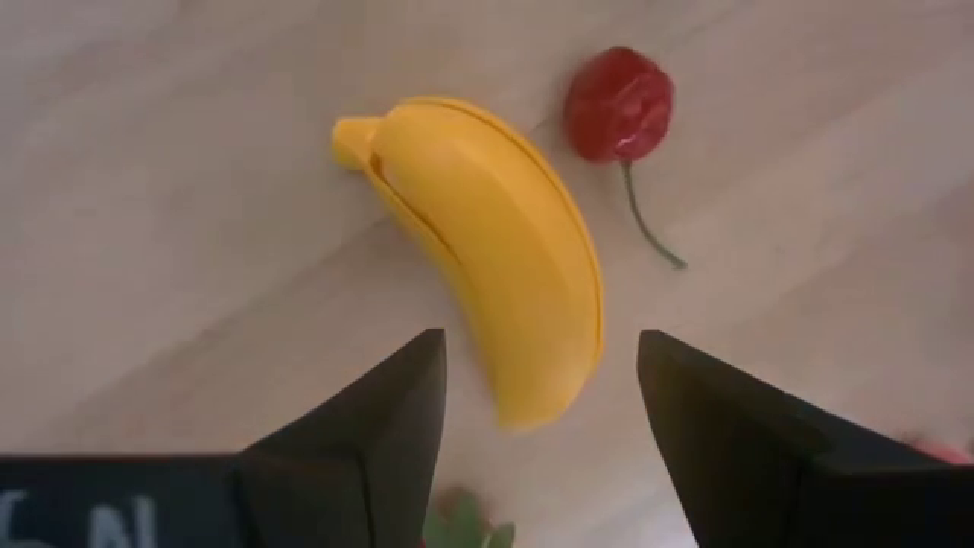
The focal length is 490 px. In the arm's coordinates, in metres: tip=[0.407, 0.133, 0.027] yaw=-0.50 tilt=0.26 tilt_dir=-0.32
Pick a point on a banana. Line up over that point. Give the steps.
Banana: at (490, 258)
Going straight down, the gripper lands at: (526, 349)
Gap right in the image ≈ -0.009 m
Gap up in the image ≈ 0.023 m
Image right, in the arm's axes = (cos(yaw), sin(yaw)) = (cos(-0.50), sin(-0.50)) = (0.878, -0.479)
Image up, in the arm's axes = (-sin(yaw), cos(yaw)) = (0.479, 0.878)
Move = gap right × image right + gap up × image up = -0.009 × (0.878, -0.479) + 0.023 × (0.479, 0.878) = (0.003, 0.025) m
New position = tip + move = (0.407, 0.133) + (0.003, 0.025) = (0.410, 0.158) m
Distance to move = √(0.003² + 0.025²) = 0.025 m
Lined up before the move (within 0.02 m)? 0.025 ≥ 0.02, so no
